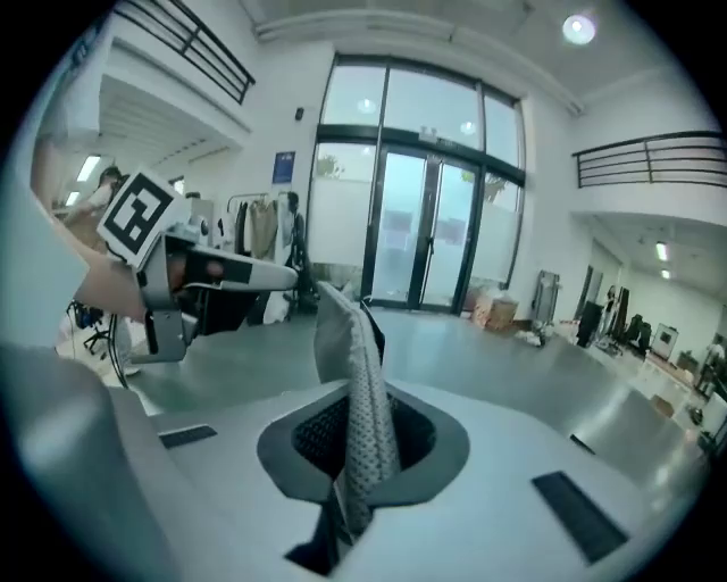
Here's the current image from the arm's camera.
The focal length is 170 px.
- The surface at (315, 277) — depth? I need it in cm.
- Approximately 230.5 cm
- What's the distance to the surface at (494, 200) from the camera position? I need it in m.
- Approximately 2.225 m
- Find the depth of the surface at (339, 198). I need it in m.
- Approximately 2.264 m
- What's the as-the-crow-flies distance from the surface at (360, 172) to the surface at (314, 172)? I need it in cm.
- Approximately 67.6 cm
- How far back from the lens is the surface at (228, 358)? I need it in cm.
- Approximately 117.8 cm
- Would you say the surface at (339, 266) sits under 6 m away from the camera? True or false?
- True
